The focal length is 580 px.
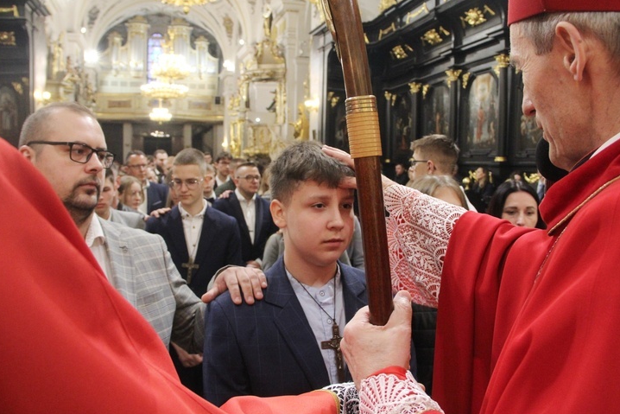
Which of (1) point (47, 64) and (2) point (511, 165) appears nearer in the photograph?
(2) point (511, 165)

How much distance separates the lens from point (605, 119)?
1.14 m

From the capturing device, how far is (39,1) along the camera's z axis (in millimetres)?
13109

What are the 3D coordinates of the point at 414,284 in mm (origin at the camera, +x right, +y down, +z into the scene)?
(323, 241, 1794)

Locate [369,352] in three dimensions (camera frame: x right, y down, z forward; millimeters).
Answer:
(134, 328, 1308)

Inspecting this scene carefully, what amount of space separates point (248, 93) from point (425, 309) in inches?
801

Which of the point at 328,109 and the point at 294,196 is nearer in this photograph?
the point at 294,196

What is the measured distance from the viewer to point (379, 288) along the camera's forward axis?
4.40 feet

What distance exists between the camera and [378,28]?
13084 millimetres

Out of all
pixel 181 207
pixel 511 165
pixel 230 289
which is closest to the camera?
pixel 230 289

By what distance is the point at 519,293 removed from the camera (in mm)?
1352

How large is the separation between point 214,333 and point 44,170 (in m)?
1.02

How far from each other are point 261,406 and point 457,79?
1009cm

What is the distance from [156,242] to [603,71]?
2058mm

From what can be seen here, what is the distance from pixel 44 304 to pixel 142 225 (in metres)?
4.28

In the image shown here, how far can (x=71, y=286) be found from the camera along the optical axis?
78 cm

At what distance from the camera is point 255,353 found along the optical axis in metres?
1.86

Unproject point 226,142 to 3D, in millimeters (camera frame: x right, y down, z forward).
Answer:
(-4435, -3448, 30837)

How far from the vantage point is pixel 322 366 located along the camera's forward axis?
6.14ft

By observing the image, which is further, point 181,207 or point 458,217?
point 181,207

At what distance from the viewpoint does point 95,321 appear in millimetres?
793

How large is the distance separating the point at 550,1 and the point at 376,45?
489 inches

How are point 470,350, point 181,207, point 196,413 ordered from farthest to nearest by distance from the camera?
point 181,207
point 470,350
point 196,413
